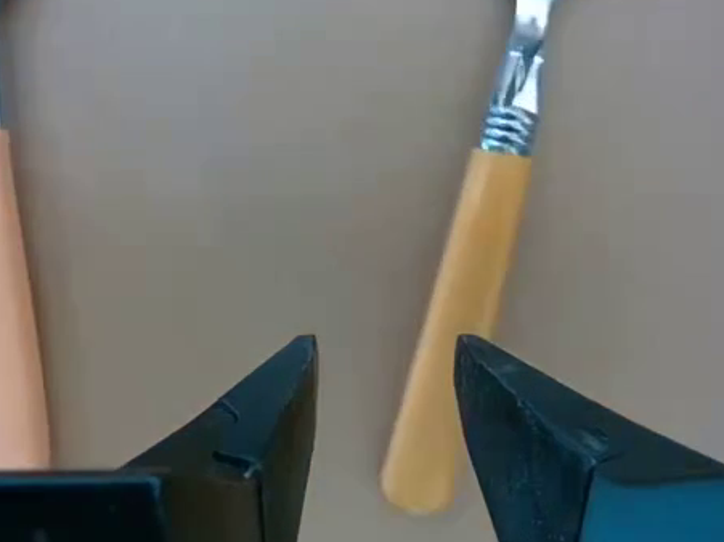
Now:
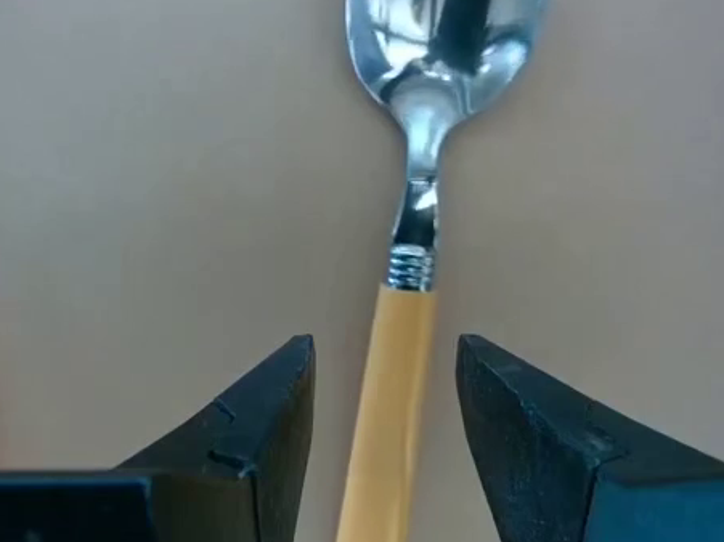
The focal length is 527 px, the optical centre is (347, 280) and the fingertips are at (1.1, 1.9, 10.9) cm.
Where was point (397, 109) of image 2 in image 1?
out of view
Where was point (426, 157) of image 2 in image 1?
[531, 25]
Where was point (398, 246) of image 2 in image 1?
[497, 106]
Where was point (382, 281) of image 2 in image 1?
[474, 146]
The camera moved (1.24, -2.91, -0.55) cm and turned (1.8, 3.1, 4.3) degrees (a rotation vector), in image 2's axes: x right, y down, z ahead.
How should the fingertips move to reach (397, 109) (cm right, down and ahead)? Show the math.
Same point in image 1: out of view, so can't triangulate
Estimated depth ≈ 11.5 cm
Right of the camera = (x - centre x) * depth / focal length = (397 - 347) * 11.5 / 527 = 1.1 cm
Down from the camera = (y - centre y) * depth / focal length = (109 - 280) * 11.5 / 527 = -3.7 cm
Offset = (right, down, depth) - fingertips = (1.1, -3.7, 11.5) - (1.1, 1.9, 10.9) = (0.0, -5.6, 0.6) cm
Between the fingers? no
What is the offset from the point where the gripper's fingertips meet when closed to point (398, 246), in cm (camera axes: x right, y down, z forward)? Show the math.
Same point in image 1: (497, 106)
Lens distortion: small
Without the rotation = (497, 106) rotated by (-1.8, -3.1, -4.3) degrees = (453, 117)
Shift in y = 117 - 246 = -129 px
Pixels from centre = 117 - 280 = -163 px
Depth = (focal length * move down - pixels from centre * move ahead) / shift = (527 * (-2.91) - (-163) * (-0.55)) / (-129) = (-1533.57 - 89.65) / (-129) = -1623.22 / (-129) = 12.6 cm
Right of the camera = (x - centre x) * depth / focal length = (398 - 347) * 12.6 / 527 = 1.2 cm
Down from the camera = (y - centre y) * depth / focal length = (246 - 280) * 12.6 / 527 = -0.8 cm
Offset = (right, down, depth) - fingertips = (1.2, -0.8, 12.6) - (1.1, 1.9, 10.9) = (0.1, -2.7, 1.7) cm
Between the fingers? no
